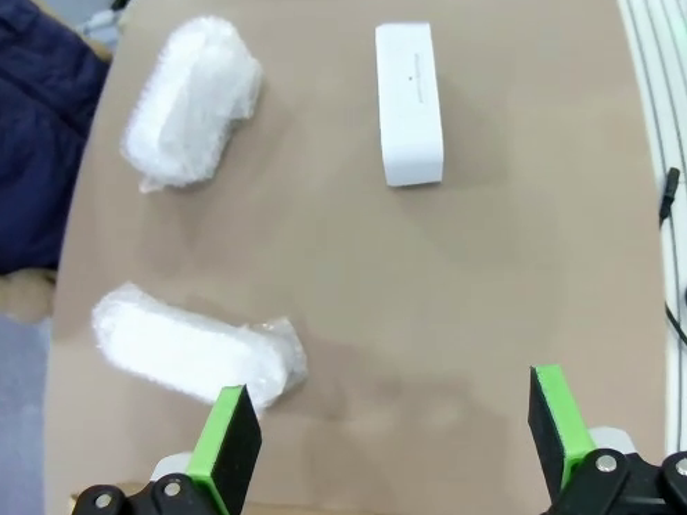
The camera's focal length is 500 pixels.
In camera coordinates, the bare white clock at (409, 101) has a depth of 38 centimetres.
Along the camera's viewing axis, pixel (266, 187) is 46 centimetres out.
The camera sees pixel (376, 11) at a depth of 49 centimetres.
